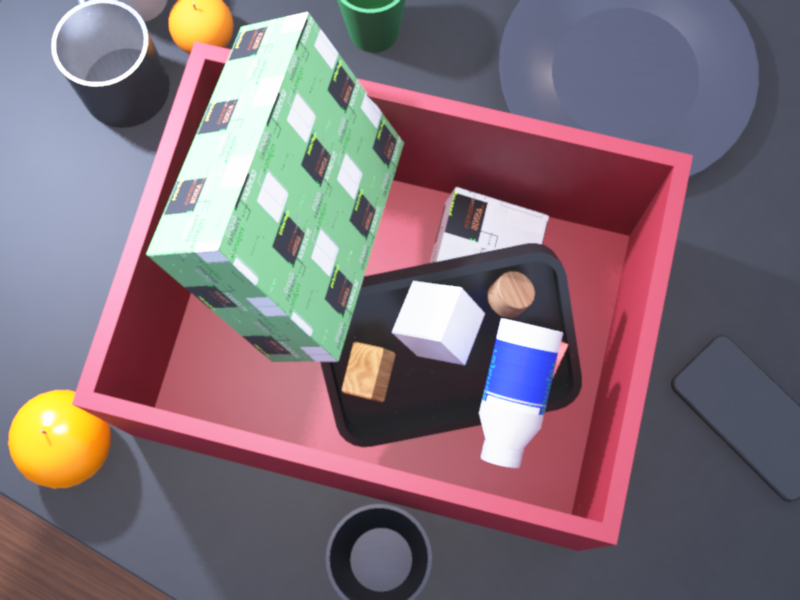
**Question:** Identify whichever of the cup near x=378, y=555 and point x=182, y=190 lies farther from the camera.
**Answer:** the cup near x=378, y=555

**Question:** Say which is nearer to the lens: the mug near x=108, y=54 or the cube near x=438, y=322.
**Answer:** the cube

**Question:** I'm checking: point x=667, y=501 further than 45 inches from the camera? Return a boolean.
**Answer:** false

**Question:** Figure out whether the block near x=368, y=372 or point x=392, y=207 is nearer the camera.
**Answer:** the block near x=368, y=372

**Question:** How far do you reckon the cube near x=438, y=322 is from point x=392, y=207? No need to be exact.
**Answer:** 9 inches

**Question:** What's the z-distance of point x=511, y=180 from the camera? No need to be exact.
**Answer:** 35 inches

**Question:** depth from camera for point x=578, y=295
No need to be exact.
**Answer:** 37 inches

